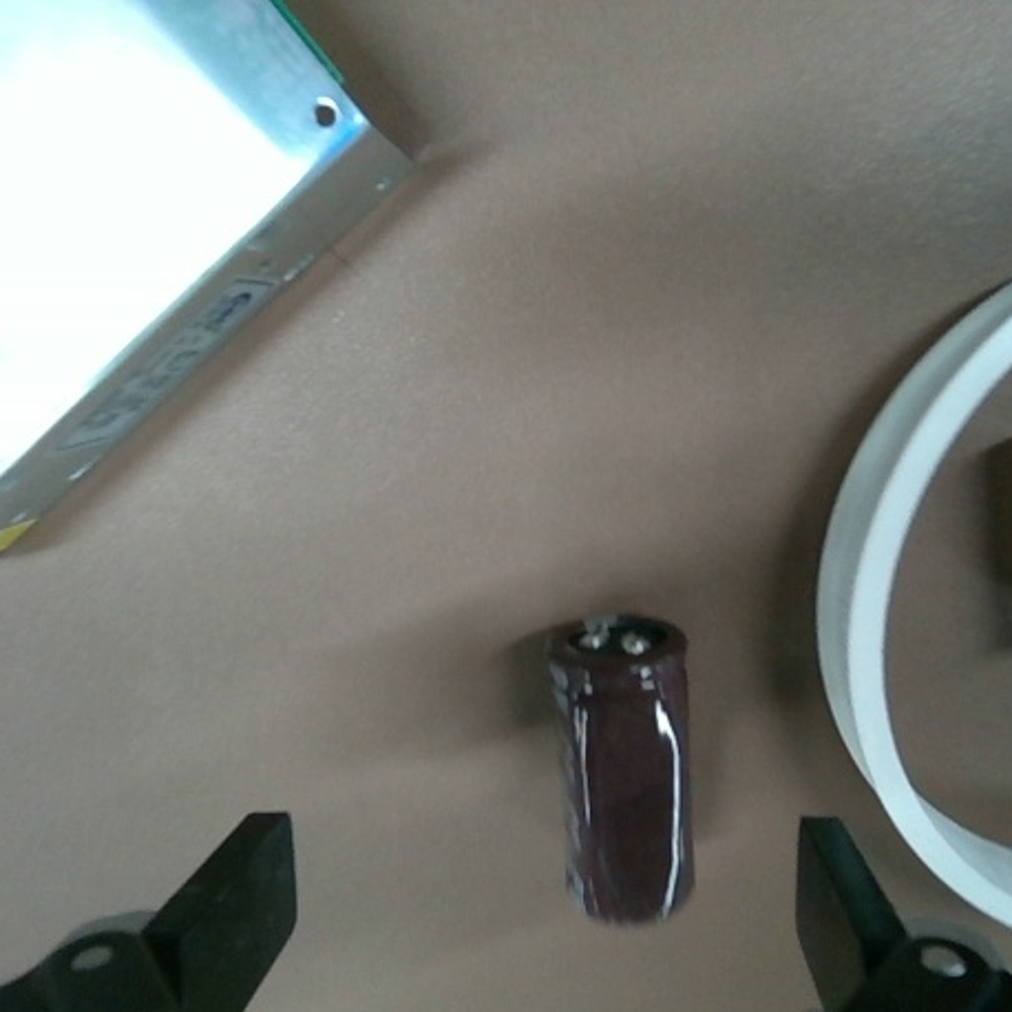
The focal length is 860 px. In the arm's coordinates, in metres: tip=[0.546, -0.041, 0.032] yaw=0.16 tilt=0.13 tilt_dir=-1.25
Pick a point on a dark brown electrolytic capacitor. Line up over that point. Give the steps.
Dark brown electrolytic capacitor: pixel (622, 767)
Going straight down, the gripper lands at: (552, 763)
Offset right in the picture ≈ 0.016 m
Offset up in the picture ≈ 0.013 m
Picture right, in the arm's axes = (cos(yaw), sin(yaw)) = (cos(0.16), sin(0.16)) = (0.987, 0.159)
Picture up, in the arm's axes = (-sin(yaw), cos(yaw)) = (-0.159, 0.987)
Move = offset right × picture right + offset up × picture up = 0.016 × (0.987, 0.159) + 0.013 × (-0.159, 0.987) = (0.014, 0.015) m
Goal = tip + move = (0.546, -0.041) + (0.014, 0.015) = (0.560, -0.026) m
Length of the move = √(0.014² + 0.015²) = 0.021 m
Lined up before moving (within 0.02 m)? 0.021 ≥ 0.02, so no
